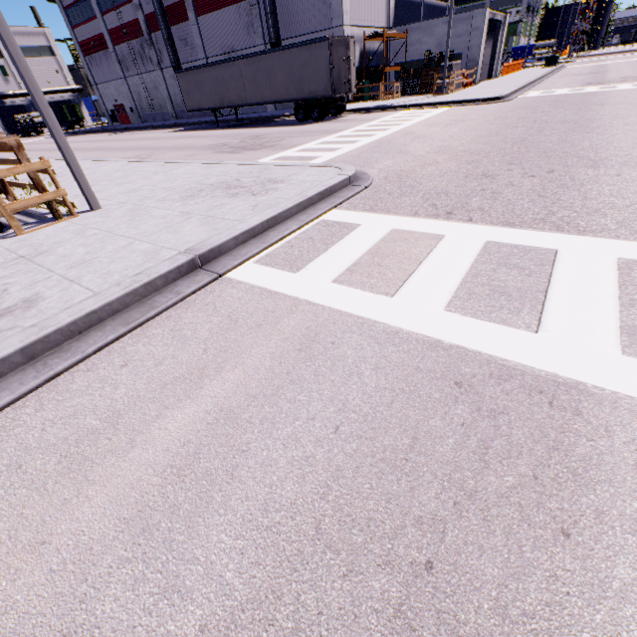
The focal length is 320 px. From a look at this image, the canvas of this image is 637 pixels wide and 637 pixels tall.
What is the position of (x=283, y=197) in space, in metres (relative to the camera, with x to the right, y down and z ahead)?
(-0.71, -2.42, 6.38)

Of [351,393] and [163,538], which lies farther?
[351,393]

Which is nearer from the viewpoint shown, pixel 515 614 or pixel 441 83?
pixel 515 614

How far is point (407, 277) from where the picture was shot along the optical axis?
391 cm

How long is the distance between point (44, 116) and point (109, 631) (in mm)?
8289

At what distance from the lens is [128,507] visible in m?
2.04

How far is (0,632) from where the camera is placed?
5.27 ft

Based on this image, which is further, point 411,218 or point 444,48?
point 444,48

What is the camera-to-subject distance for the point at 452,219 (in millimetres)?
5199

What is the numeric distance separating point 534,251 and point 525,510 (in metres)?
3.40

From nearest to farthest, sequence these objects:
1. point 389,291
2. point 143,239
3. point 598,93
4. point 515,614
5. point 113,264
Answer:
1. point 515,614
2. point 389,291
3. point 113,264
4. point 143,239
5. point 598,93

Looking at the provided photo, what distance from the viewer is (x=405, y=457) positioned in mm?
2098

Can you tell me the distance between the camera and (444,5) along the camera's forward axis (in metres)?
36.7

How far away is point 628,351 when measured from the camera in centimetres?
260

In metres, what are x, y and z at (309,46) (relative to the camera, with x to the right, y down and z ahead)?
(-0.55, -15.77, 18.45)

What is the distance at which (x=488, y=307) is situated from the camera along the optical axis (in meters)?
3.27

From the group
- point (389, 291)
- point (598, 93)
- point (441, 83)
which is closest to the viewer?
point (389, 291)

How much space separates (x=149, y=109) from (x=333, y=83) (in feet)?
112

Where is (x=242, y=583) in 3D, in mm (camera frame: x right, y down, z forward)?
(-396, 1379, 1655)

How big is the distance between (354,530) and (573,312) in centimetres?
287

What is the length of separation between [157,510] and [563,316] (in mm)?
3708

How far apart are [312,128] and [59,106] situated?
2855 inches

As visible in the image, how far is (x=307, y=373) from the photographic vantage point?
280 centimetres
